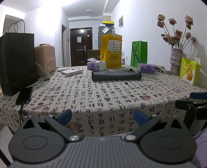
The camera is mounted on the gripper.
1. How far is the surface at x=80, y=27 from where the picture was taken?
It's 423 centimetres away.
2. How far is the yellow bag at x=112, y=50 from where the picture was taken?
It's 78 centimetres away.
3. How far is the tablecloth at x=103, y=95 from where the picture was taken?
It's 36 centimetres away.
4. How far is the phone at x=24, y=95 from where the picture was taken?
It's 32 centimetres away.
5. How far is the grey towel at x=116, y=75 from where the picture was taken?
It's 53 centimetres away.
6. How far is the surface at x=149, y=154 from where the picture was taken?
It's 4 centimetres away.
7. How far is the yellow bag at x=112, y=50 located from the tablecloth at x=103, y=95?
Looks like 55 centimetres.
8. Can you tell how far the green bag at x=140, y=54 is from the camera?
The green bag at x=140, y=54 sits about 82 centimetres away.
